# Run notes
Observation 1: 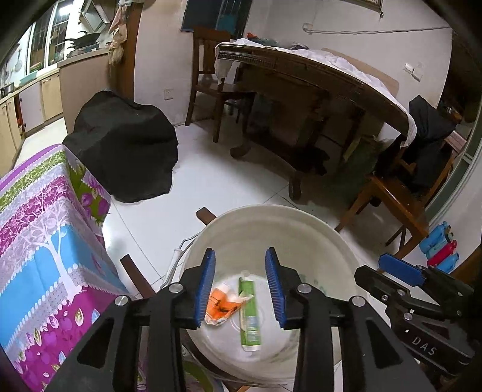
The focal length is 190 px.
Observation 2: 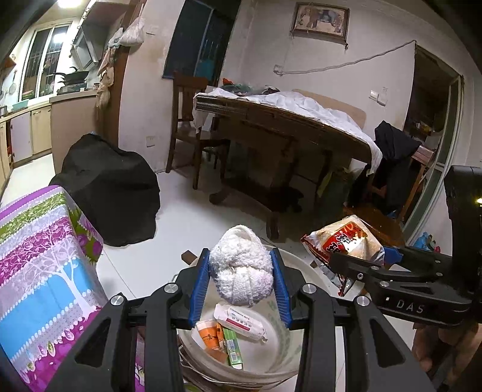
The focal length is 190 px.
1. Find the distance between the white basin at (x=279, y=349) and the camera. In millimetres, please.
330 mm
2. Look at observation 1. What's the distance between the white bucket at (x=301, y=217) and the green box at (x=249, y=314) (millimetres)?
216 mm
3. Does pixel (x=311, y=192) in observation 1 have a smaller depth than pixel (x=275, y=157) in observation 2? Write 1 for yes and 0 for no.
0
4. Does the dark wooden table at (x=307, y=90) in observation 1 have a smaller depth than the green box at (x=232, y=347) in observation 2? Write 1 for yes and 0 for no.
0
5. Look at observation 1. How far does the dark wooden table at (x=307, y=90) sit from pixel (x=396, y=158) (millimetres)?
666 mm
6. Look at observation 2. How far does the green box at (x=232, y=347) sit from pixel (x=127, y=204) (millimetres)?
948 mm
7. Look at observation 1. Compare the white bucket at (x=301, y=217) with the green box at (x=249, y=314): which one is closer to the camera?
the white bucket
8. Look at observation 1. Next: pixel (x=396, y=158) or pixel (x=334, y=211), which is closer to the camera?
pixel (x=396, y=158)
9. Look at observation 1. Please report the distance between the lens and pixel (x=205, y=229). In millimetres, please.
216 mm
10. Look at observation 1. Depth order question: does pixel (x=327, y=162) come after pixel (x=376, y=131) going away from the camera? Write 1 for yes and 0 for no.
1
